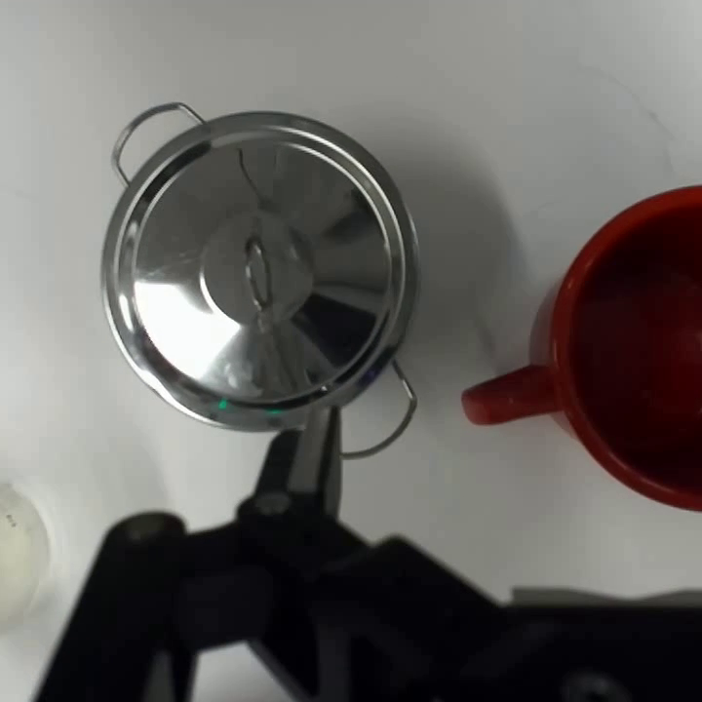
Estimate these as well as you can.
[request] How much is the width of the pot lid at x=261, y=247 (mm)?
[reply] About 98 millimetres.
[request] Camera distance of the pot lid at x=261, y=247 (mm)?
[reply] About 220 millimetres.
